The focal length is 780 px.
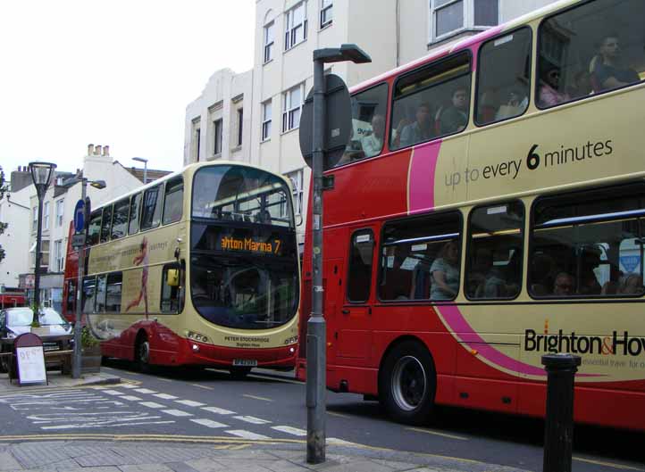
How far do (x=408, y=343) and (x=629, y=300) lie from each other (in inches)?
129

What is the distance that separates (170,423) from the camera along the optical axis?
996 cm

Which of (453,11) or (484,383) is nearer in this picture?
(484,383)

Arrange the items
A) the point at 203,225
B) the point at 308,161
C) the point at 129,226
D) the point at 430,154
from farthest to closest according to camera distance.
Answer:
the point at 129,226
the point at 203,225
the point at 430,154
the point at 308,161

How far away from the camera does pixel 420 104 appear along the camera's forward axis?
1022 cm

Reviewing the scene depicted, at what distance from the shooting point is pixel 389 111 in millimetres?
10758

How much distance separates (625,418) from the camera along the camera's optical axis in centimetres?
716

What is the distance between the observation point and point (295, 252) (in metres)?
17.3

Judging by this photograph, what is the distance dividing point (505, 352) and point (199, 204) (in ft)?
31.4

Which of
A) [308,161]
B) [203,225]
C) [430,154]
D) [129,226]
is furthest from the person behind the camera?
[129,226]

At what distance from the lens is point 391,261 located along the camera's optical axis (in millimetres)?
10359

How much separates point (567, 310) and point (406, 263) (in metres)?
2.68

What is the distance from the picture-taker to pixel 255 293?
1669 centimetres

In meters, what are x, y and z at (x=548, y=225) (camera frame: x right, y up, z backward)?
(2.37, 0.11, -8.14)

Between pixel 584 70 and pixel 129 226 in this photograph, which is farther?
pixel 129 226

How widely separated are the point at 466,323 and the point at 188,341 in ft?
27.7

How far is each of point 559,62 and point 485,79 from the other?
110cm

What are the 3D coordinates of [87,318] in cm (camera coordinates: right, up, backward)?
(-692, -243, -2295)

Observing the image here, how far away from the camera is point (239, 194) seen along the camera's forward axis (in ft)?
56.1

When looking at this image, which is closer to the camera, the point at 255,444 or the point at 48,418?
the point at 255,444

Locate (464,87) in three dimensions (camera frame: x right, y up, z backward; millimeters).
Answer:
(1747, 1818, -9531)

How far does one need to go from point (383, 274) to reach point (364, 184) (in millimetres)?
1328

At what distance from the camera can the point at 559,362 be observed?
5.05 m
